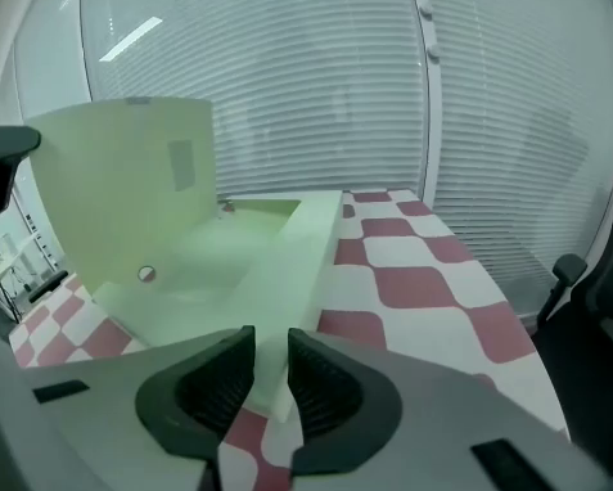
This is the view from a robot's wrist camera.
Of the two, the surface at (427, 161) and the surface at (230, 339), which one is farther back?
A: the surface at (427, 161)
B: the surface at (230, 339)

A: the surface at (427, 161)

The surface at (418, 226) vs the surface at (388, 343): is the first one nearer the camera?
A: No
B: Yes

A: No

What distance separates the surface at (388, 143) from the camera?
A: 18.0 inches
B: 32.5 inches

A: 18.0 inches

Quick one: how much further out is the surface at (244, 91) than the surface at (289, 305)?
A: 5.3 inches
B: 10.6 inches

B: 10.6 inches

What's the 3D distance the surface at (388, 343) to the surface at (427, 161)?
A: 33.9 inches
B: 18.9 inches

B: 18.9 inches

